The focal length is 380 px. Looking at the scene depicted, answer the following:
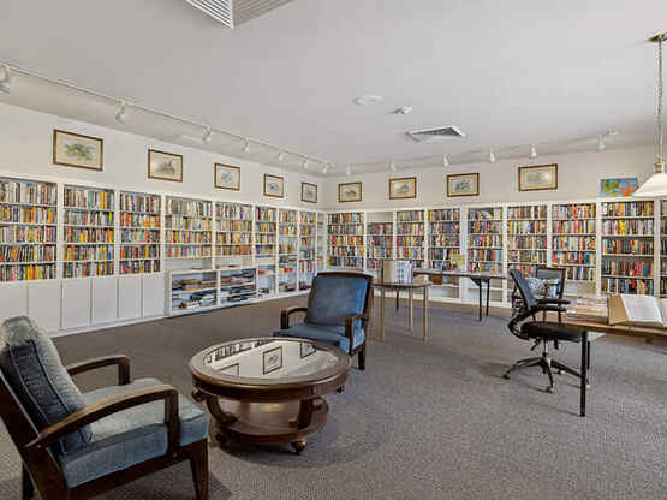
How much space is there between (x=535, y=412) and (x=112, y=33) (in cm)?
445

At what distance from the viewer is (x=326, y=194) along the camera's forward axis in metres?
10.2

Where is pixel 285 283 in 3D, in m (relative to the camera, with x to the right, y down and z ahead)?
(-1.14, 0.78, 8.99)

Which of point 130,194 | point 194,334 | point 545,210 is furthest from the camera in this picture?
point 545,210

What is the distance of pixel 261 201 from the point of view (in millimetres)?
8330

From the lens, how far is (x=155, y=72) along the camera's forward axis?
3741 millimetres

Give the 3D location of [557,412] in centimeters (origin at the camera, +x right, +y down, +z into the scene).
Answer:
(168, 123, 299)

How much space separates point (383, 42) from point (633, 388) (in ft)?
12.2

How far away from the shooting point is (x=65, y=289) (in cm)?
490

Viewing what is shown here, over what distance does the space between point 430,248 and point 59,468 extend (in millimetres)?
7713

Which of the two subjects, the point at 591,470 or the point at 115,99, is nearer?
the point at 591,470

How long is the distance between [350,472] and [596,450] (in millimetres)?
1568

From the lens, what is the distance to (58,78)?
3803 millimetres

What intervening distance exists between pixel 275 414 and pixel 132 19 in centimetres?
308

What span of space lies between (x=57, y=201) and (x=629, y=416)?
6435 millimetres

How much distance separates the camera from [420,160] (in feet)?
26.2

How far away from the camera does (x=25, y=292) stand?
4547 mm

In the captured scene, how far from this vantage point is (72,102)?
4.55 m

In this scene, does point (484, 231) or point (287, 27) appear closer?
point (287, 27)

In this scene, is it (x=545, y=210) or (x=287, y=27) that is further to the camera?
(x=545, y=210)

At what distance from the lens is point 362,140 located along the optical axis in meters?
6.34

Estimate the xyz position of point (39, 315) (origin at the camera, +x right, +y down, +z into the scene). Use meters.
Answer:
(-3.72, 0.83, 4.66)

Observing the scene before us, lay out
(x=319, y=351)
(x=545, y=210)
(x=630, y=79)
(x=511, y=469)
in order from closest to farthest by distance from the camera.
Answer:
(x=511, y=469), (x=319, y=351), (x=630, y=79), (x=545, y=210)
